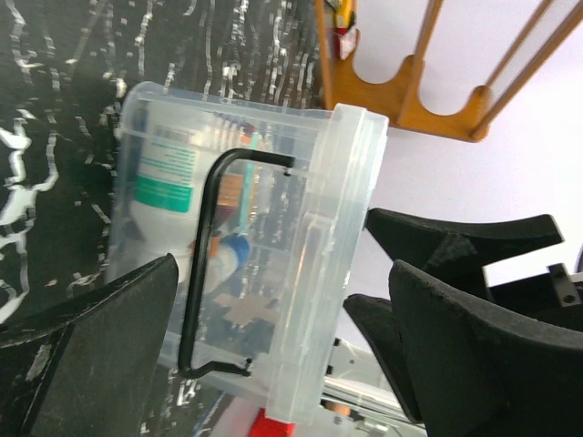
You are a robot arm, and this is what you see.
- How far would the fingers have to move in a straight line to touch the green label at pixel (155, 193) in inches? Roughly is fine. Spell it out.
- Three inches
